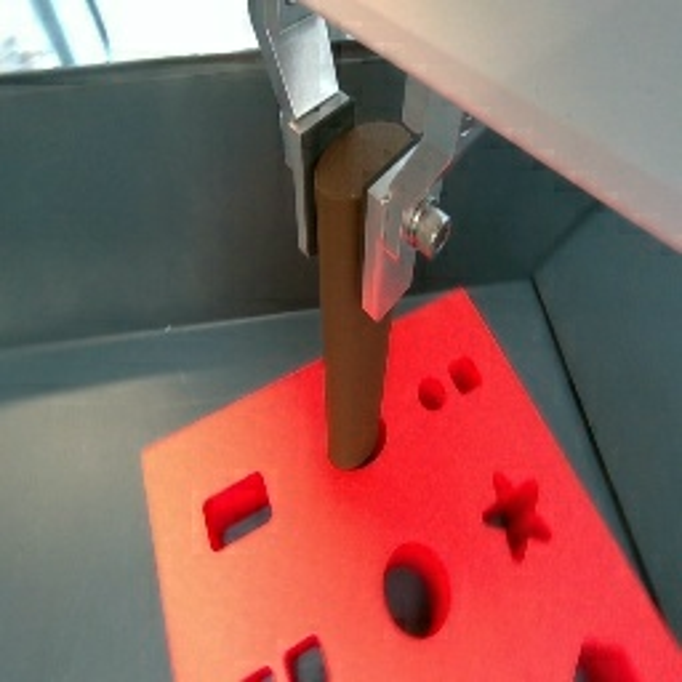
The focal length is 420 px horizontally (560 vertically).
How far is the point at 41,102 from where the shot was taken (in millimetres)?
239

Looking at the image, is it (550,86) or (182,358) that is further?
(182,358)

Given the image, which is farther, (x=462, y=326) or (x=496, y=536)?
(x=462, y=326)

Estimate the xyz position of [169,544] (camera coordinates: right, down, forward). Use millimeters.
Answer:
(-89, 83, 223)

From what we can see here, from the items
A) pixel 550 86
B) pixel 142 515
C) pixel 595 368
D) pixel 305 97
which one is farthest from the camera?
pixel 595 368

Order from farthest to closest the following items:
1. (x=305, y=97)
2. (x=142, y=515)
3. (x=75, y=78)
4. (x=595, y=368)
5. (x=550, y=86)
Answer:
1. (x=595, y=368)
2. (x=142, y=515)
3. (x=75, y=78)
4. (x=305, y=97)
5. (x=550, y=86)

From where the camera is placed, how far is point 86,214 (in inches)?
10.98

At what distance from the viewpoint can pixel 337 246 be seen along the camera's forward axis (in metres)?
0.137

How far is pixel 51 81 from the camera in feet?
0.781

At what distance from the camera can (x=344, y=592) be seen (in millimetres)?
214

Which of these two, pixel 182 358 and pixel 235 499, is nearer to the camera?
pixel 235 499

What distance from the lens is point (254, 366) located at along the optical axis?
0.328 m

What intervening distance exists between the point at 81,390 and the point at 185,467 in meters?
0.135

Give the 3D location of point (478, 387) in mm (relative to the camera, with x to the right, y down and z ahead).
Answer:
(92, 22, 265)

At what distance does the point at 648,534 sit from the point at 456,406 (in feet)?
0.456

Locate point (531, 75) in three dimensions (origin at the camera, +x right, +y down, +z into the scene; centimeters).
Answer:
(3.1, -3.1, 6.4)

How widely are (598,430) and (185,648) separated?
0.945 ft

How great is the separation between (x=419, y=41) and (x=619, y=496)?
29.8cm

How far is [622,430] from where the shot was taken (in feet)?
0.940

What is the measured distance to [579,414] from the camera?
1.024ft

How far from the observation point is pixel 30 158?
0.255 m

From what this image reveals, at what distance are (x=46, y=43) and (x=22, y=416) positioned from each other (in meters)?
0.199

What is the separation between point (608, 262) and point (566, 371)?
7.0cm
